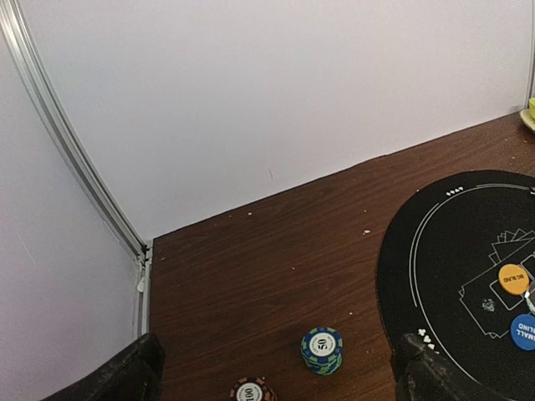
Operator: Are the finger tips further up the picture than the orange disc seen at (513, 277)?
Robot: No.
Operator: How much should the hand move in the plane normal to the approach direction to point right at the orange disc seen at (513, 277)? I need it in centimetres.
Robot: Right 31.4 centimetres / down 11.0 centimetres.
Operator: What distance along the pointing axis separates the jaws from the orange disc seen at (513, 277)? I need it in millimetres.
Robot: 152 millimetres.
